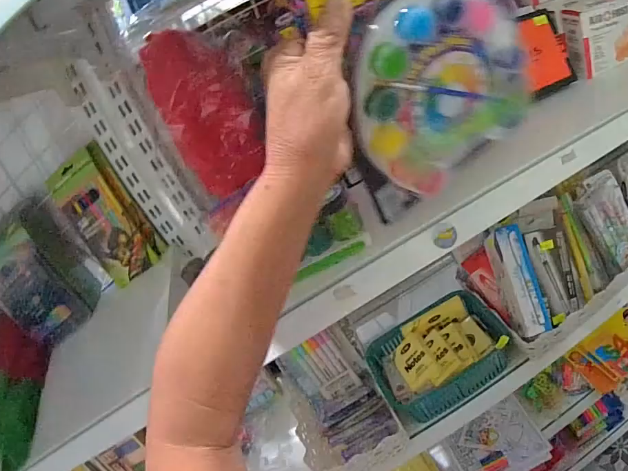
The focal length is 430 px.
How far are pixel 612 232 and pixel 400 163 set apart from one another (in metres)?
0.424

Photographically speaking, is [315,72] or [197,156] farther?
[197,156]

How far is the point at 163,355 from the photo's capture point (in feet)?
0.869

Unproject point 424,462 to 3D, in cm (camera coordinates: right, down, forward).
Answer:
(20.8, 50.8, 82.7)

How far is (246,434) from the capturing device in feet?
2.267

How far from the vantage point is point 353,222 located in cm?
39.7

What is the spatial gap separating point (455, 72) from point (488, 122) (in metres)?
0.070

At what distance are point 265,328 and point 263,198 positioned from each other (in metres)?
0.088

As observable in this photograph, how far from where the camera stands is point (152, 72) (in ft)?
1.498

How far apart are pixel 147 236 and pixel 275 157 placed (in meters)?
0.437

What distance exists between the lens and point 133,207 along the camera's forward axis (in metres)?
0.594

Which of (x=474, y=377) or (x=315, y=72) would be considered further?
(x=474, y=377)

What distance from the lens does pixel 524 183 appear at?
0.388 m

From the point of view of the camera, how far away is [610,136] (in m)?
0.374

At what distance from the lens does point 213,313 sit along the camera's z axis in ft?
0.863

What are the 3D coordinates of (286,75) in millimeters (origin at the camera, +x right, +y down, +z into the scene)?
(-21, -92, 238)

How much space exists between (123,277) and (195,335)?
418mm

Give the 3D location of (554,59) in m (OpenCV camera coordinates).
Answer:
(0.292, -0.232, 0.444)

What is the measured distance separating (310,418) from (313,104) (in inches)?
21.96

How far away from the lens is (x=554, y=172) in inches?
15.01
